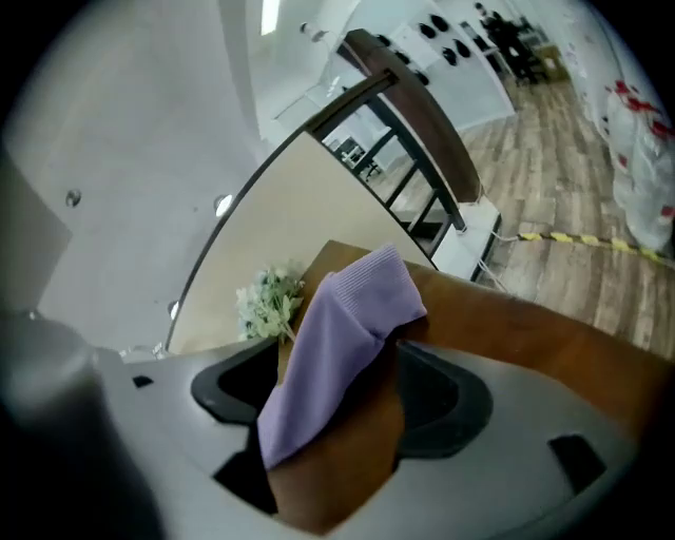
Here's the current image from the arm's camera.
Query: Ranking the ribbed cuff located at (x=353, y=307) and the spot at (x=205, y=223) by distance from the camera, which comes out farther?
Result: The spot at (x=205, y=223), by depth.
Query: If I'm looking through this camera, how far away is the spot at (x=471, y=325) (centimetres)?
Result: The camera is 8.4 centimetres from the spot at (x=471, y=325).
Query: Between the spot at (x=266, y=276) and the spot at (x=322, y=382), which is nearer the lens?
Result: Pretty sure it's the spot at (x=322, y=382).
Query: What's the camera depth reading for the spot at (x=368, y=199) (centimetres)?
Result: It's roughly 44.8 centimetres from the lens.
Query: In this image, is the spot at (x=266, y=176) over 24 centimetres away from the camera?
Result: Yes
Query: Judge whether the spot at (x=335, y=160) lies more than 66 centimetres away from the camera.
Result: No
